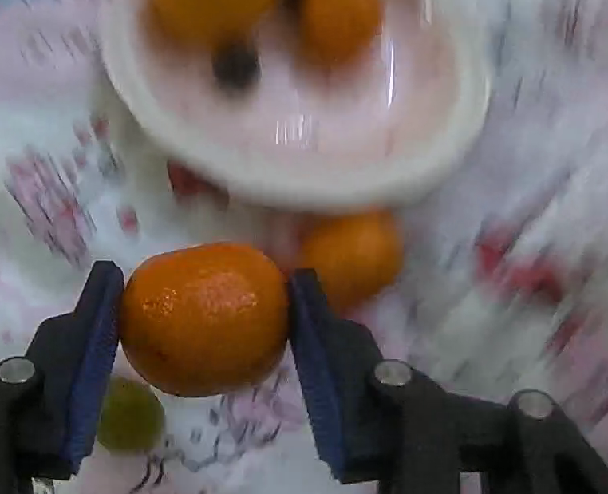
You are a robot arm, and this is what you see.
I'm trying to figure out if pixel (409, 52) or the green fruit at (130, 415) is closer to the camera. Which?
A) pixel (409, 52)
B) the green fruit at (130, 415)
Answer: B) the green fruit at (130, 415)
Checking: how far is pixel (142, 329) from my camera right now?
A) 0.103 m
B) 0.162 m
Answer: A) 0.103 m
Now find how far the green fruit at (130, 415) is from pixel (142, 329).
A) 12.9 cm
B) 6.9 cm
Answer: B) 6.9 cm
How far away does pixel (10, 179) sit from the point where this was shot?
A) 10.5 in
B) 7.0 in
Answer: B) 7.0 in
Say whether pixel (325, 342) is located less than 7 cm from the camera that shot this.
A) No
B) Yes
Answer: A) No
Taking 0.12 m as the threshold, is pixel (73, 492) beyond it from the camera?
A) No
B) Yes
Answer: B) Yes
